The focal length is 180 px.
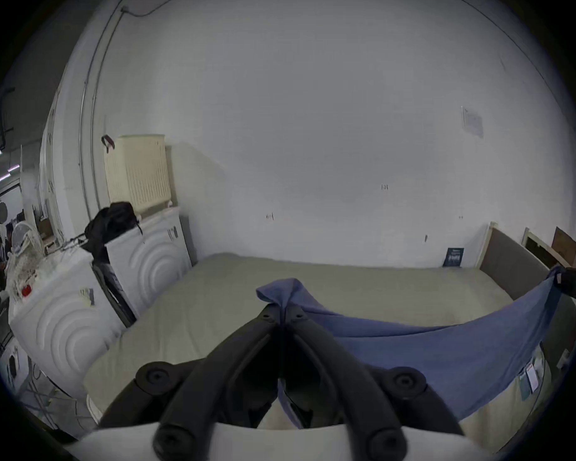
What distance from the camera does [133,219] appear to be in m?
0.698

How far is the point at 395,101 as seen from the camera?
0.659 metres

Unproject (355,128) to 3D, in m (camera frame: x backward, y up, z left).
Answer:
(-0.764, 0.514, -0.343)

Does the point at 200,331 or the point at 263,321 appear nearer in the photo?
the point at 263,321

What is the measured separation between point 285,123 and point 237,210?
58.0 centimetres

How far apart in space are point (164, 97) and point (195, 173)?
2.252 feet

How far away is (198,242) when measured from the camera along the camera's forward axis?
121.0cm

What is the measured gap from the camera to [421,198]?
0.818 metres

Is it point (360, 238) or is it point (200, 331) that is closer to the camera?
point (200, 331)

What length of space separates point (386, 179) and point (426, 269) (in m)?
0.613

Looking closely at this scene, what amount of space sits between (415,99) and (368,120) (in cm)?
33.8

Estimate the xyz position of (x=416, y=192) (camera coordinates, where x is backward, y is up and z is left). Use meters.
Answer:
(-0.811, 0.214, -0.716)

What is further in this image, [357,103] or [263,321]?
[357,103]

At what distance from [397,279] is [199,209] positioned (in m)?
1.295

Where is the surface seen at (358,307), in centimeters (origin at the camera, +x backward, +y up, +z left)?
(-68.0, -32.9, -30.6)

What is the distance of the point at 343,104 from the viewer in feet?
2.387

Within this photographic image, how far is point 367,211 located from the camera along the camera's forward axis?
0.909m

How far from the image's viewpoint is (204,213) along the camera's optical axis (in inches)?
43.66

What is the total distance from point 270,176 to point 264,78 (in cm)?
56.6

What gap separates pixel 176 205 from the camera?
1.131 meters

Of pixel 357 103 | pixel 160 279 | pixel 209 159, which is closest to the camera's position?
pixel 357 103

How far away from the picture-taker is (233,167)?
0.959 m

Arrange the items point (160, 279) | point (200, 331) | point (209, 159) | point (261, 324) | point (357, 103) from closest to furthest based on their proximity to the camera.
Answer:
1. point (261, 324)
2. point (200, 331)
3. point (357, 103)
4. point (160, 279)
5. point (209, 159)
